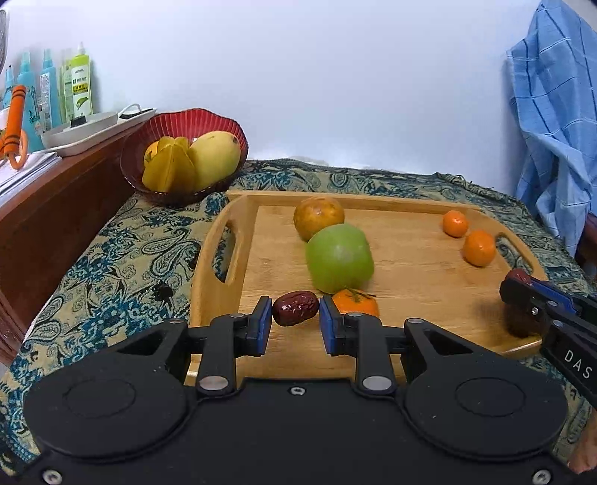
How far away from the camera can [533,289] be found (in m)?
0.136

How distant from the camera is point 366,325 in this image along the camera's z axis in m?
0.094

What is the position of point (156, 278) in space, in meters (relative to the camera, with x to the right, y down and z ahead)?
(-0.143, 0.045, 0.257)

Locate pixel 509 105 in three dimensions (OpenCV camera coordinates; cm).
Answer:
(57.7, -35.2, 53.0)

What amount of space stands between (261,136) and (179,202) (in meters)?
0.306

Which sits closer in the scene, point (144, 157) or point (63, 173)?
point (63, 173)

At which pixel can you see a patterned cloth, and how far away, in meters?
[112,253], 0.294 meters

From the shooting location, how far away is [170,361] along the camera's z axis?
0.227ft

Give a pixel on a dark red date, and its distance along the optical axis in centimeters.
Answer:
(295,307), 14.8 centimeters

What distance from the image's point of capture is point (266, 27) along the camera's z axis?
47.4 centimetres

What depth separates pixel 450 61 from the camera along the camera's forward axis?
492 mm

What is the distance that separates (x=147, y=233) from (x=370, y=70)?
1.788ft

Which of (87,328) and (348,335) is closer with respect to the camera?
(348,335)

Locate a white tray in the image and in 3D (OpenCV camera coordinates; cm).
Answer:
(82, 133), at (-35.2, -16.8, 33.4)

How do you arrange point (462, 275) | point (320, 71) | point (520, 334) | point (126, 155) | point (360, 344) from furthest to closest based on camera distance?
point (320, 71), point (126, 155), point (462, 275), point (520, 334), point (360, 344)

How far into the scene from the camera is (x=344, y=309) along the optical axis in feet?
0.630

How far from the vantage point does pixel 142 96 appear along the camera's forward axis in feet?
1.792

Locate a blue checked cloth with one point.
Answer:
[556,122]

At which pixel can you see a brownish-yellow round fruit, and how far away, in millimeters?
(318, 217), 273 millimeters

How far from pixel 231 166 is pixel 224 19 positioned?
378 millimetres

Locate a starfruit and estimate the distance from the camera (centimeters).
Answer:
(169,168), 34.0 centimeters

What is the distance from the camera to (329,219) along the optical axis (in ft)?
0.893
